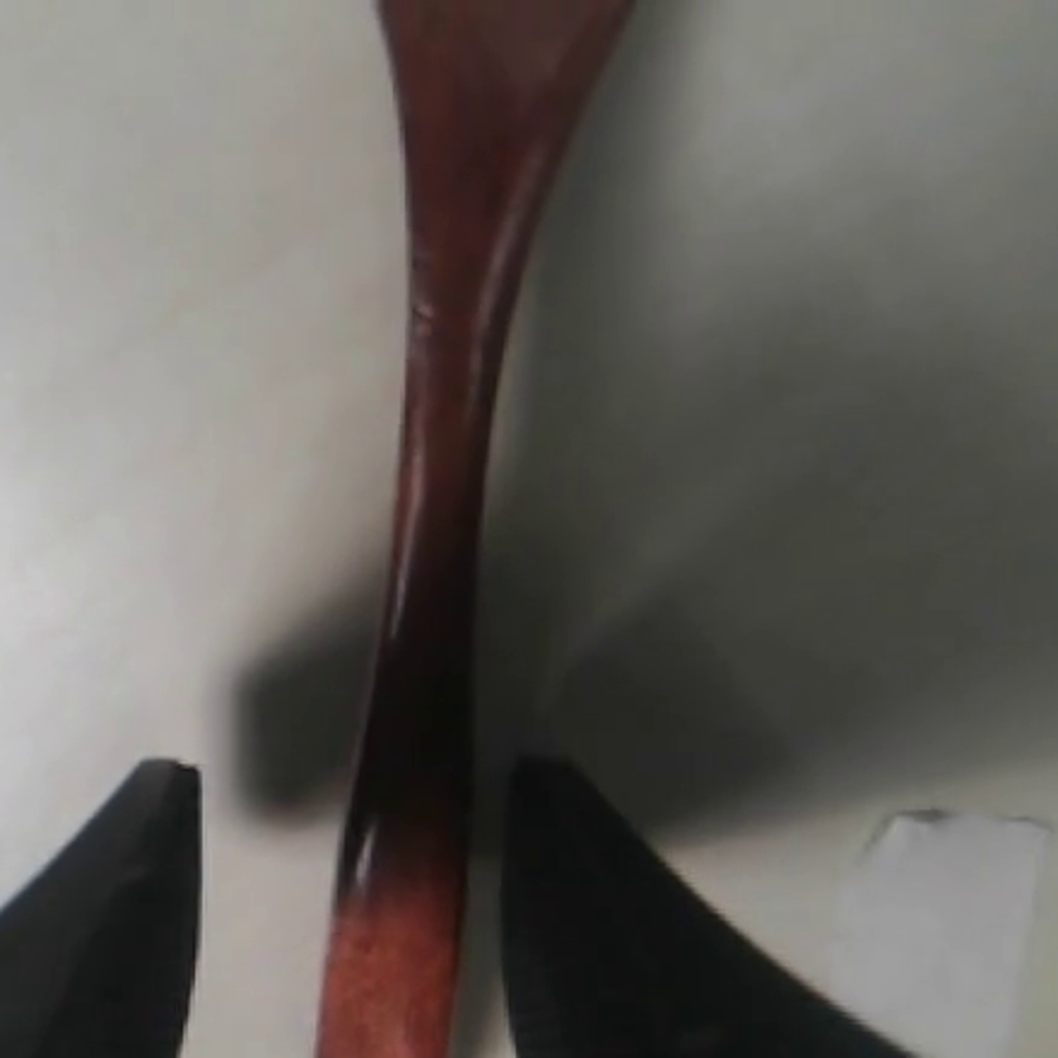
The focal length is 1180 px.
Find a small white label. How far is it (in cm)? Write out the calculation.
Pixel: (936, 909)
Opposite edges: (839, 926), (1022, 958)
Apparent span = √((1022 - 839)² + (958 - 926)²) = 186 px
True span ≈ 2.0 cm
Distance = focal length · true span / apparent span = 1180 · 2.0 / 186 = 12.7 cm
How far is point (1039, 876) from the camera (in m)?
0.126
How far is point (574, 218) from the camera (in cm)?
10.6
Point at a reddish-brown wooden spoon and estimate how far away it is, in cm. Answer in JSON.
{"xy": [492, 73], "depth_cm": 9.2}
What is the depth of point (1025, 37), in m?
0.097
